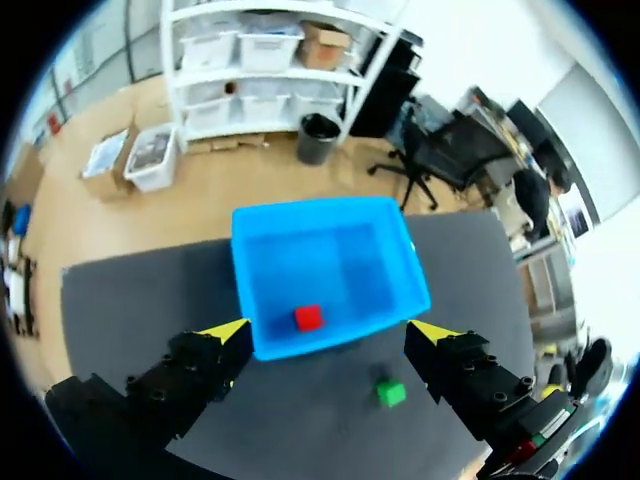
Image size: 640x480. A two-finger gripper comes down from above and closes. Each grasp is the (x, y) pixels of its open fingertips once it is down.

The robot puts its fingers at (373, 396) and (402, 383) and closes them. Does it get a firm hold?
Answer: Yes

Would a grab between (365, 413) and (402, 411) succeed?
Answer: No

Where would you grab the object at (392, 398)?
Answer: [[372, 413], [403, 369]]

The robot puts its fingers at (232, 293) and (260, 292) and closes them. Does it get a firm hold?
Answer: Yes

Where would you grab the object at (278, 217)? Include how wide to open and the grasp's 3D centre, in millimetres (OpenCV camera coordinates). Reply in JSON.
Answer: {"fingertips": [[348, 308], [353, 354]], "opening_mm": 59, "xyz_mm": [27, 105, 241]}

